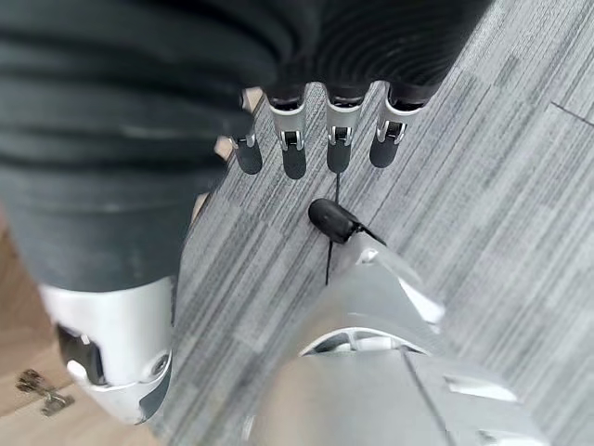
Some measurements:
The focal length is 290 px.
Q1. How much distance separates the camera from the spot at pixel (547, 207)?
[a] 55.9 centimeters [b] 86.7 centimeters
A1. a

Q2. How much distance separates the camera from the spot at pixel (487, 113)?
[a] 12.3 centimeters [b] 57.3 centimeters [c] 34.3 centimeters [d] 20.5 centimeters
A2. b

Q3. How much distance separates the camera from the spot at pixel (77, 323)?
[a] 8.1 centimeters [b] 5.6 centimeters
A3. a

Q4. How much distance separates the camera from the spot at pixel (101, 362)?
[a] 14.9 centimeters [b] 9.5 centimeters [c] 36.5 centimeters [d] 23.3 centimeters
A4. b

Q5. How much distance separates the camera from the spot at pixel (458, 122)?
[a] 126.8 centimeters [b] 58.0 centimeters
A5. b

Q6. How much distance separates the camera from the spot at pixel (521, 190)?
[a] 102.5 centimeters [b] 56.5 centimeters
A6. b

